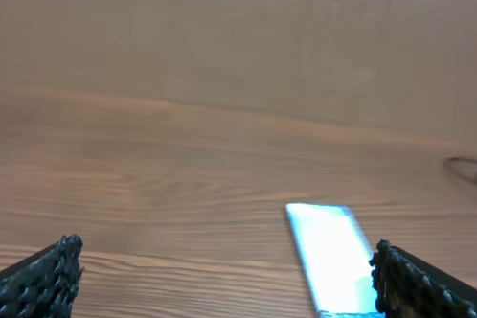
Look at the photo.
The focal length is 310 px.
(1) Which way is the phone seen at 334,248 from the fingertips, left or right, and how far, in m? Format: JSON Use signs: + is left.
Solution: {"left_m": -0.110}
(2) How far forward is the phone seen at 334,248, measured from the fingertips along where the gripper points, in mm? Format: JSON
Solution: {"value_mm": 176}
